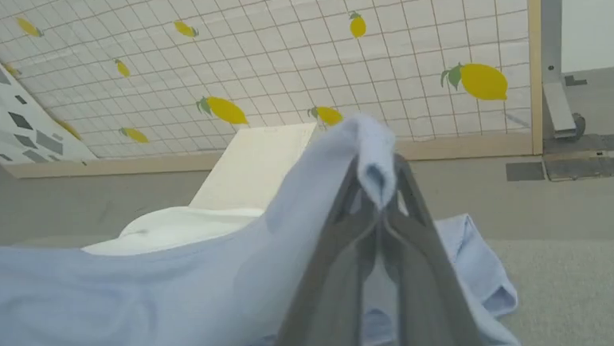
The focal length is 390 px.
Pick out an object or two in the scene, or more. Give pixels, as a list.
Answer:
- sleeve (478, 288)
- white collar (174, 224)
- garment (95, 305)

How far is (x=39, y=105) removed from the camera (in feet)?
4.03

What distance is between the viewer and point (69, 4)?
0.88m

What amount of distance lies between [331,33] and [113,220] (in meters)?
0.88

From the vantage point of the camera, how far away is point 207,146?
1.13 meters

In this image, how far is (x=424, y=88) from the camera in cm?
74.7

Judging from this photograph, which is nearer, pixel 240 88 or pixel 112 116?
pixel 240 88

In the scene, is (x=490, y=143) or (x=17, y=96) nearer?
(x=490, y=143)

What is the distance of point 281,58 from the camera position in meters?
0.81

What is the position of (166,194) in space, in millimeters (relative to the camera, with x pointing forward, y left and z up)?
(1221, 400, -60)

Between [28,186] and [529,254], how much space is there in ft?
5.96

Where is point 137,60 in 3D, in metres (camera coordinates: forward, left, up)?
(0.951, 0.392, 0.264)

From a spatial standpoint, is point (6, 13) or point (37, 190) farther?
point (37, 190)

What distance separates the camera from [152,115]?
109.6 centimetres

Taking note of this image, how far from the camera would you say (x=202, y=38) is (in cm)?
83.8

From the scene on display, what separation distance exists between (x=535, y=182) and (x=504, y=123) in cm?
13.2

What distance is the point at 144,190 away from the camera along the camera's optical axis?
1.28 m

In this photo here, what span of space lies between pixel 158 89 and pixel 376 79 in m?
0.56
